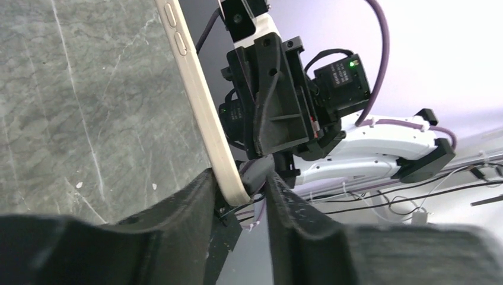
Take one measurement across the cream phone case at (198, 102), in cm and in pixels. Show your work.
Real size ≈ 1.1 cm
Edges: (191, 105), (211, 98)
Size in the image = √((211 − 191)² + (105 − 98)²) = 21 px
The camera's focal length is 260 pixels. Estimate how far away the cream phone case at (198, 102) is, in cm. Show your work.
Depth = focal length × real size / size in the image = 260 × 1.1 / 21 = 13.6 cm
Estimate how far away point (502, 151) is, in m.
0.66
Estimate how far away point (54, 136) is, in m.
0.27
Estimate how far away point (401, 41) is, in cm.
63.5
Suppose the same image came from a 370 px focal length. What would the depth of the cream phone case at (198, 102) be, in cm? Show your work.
Depth = focal length × real size / size in the image = 370 × 1.1 / 21 = 19.4 cm
